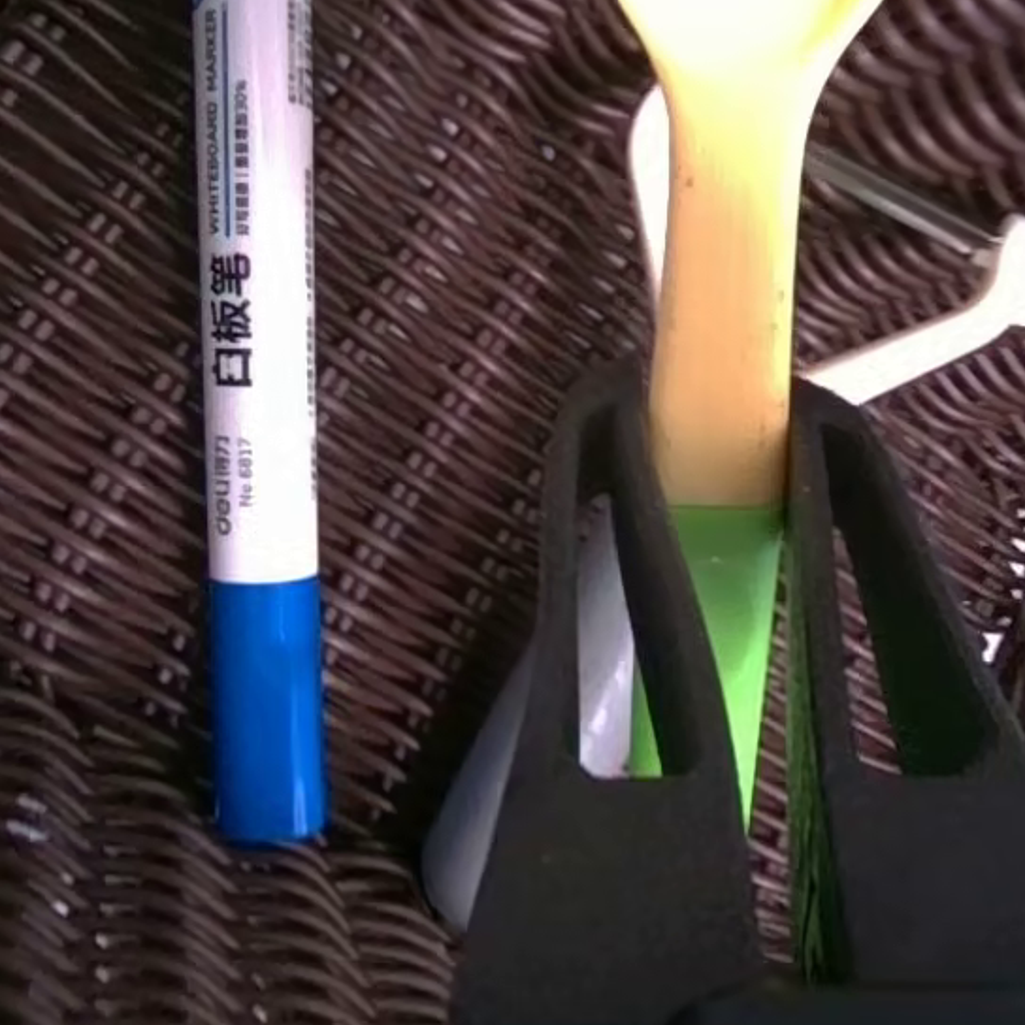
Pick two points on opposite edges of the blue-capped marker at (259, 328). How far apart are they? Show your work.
Actual span ≈ 1.6 cm
Edges: (202, 330), (313, 328)
Apparent span = √((313 − 202)² + (330 − 328)²) = 111 px
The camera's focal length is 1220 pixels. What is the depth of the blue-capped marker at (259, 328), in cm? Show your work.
Depth = focal length × actual span ÷ apparent span = 1220 × 1.6 ÷ 111 = 17.6 cm
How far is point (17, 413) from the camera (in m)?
0.175
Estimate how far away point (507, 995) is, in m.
0.071
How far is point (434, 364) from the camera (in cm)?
21.2
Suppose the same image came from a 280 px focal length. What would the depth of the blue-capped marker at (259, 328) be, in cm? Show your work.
Depth = focal length × actual span ÷ apparent span = 280 × 1.6 ÷ 111 = 4.0 cm
